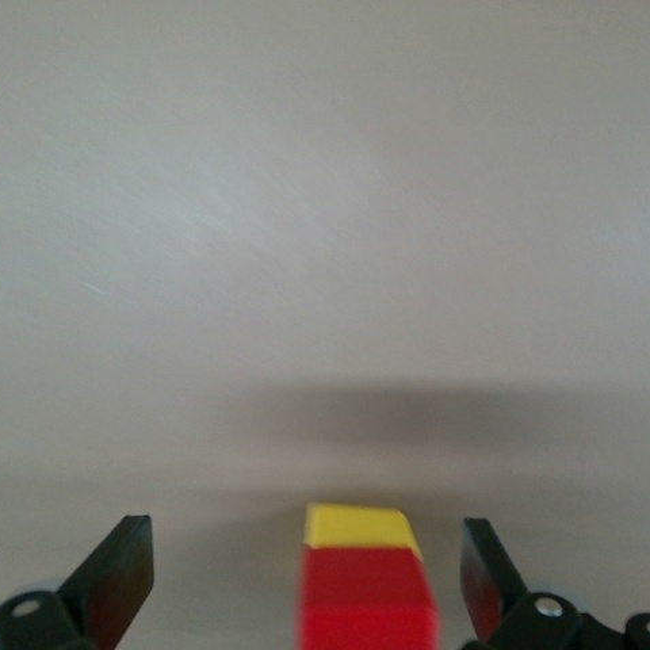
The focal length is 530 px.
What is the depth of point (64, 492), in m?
0.271
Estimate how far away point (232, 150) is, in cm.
26.0
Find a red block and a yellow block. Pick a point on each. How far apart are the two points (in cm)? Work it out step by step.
Red block: at (367, 603), depth ~ 18.5 cm
Yellow block: at (362, 527), depth ~ 25.1 cm
Difference in the image plane ~ 0.2 cm
Depth difference = 25.1 - 18.5 = 6.6 cm
Total distance = sqrt(difference in the image plane**2 + depth difference**2) = sqrt(0.2**2 + 6.6**2) = 6.6 cm
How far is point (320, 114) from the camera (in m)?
0.260
